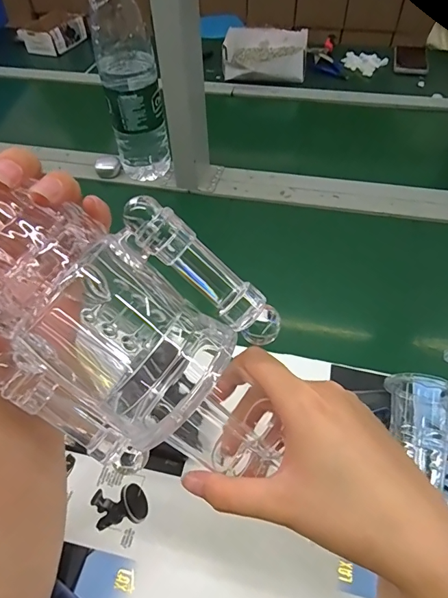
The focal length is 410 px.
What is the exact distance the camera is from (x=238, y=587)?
348mm

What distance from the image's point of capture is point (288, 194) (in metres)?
0.71

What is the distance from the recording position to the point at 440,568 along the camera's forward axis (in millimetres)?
173

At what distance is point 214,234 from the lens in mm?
738

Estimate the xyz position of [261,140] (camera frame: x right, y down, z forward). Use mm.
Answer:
(95, -400, 1032)

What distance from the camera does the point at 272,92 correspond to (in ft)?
3.17

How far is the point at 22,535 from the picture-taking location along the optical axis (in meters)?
0.27

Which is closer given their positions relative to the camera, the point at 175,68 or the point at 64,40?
the point at 175,68

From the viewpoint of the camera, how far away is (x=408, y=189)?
0.69m

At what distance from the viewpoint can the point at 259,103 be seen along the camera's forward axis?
97.7cm

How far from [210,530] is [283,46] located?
1.08 meters

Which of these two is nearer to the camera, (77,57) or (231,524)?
(231,524)

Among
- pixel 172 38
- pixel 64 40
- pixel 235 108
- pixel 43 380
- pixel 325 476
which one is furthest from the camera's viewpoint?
pixel 64 40

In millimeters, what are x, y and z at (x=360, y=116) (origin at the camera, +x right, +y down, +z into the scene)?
(322, -428, 958)

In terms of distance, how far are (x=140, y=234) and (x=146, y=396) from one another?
0.300 ft

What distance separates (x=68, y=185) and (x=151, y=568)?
1.113 ft

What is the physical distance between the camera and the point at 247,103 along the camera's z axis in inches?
38.60

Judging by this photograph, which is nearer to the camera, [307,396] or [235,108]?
[307,396]

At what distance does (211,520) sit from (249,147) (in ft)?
2.94

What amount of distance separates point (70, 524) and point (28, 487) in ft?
0.49

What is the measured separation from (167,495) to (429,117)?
3.076 ft

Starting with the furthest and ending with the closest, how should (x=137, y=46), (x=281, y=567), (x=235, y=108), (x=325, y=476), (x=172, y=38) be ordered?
1. (x=235, y=108)
2. (x=137, y=46)
3. (x=172, y=38)
4. (x=281, y=567)
5. (x=325, y=476)

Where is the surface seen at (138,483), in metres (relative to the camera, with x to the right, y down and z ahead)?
(-0.086, 0.183, 0.405)
